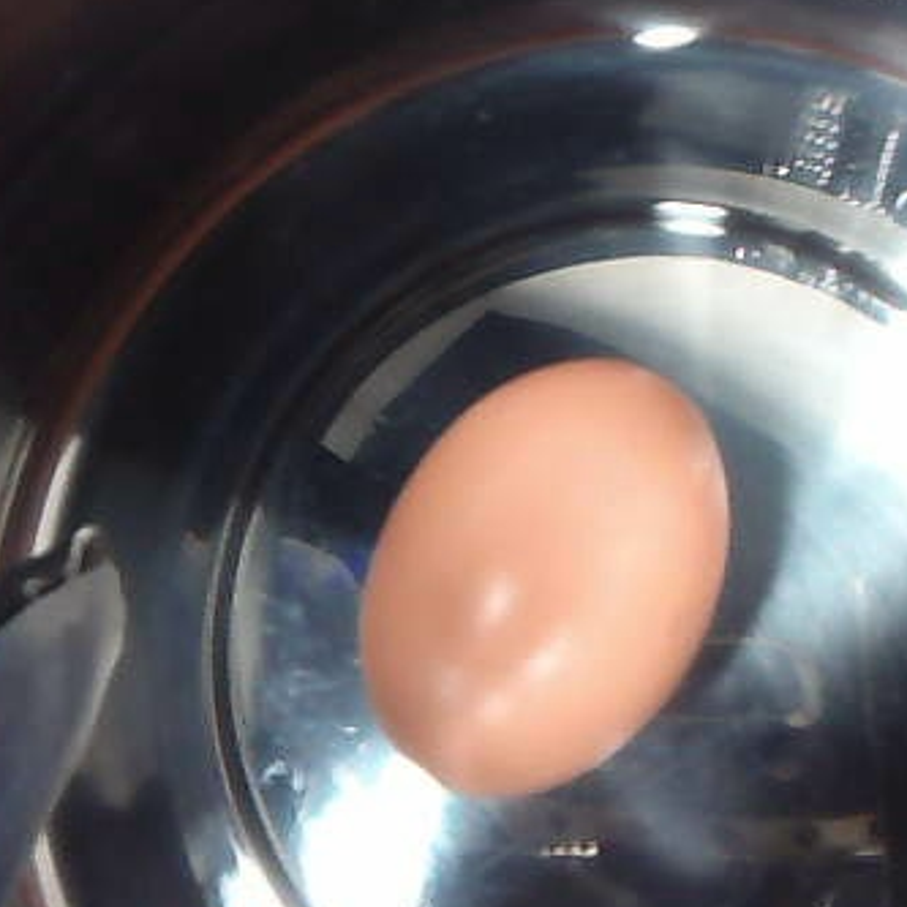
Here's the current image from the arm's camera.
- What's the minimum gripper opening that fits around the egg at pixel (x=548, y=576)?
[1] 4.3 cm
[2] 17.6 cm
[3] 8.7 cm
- 1
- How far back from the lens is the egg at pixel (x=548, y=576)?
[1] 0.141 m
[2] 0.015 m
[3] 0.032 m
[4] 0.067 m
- 1
